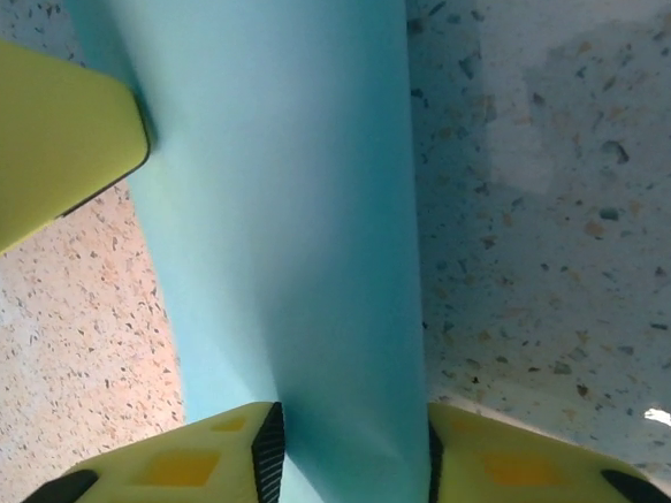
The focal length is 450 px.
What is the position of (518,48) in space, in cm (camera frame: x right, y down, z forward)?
(3.1, -3.5, 7.6)

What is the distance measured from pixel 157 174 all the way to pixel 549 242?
0.311ft

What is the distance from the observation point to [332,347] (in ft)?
0.334

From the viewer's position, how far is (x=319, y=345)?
10.4cm

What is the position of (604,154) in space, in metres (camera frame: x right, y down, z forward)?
(0.045, -0.016, 0.075)

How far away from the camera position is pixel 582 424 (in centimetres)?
8.9

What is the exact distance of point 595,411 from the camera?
0.287 feet

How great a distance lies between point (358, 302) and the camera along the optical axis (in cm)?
9.7

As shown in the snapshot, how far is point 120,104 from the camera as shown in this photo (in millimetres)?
86

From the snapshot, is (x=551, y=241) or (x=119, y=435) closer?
(x=551, y=241)

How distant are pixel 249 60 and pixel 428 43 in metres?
0.036

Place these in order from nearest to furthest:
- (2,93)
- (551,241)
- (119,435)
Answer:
(2,93), (551,241), (119,435)

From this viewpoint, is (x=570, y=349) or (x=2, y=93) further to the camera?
(x=570, y=349)

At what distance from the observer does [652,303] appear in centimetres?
7.8

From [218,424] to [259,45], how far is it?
7.3cm

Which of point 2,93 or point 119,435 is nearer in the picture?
point 2,93

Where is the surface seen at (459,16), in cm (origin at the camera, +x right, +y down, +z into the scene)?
(2.2, -4.1, 7.9)

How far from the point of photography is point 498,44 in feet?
0.255

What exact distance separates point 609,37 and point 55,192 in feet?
0.294

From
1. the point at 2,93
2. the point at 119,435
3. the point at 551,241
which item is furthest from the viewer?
the point at 119,435

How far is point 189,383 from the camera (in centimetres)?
14.5

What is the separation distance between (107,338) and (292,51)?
0.417ft
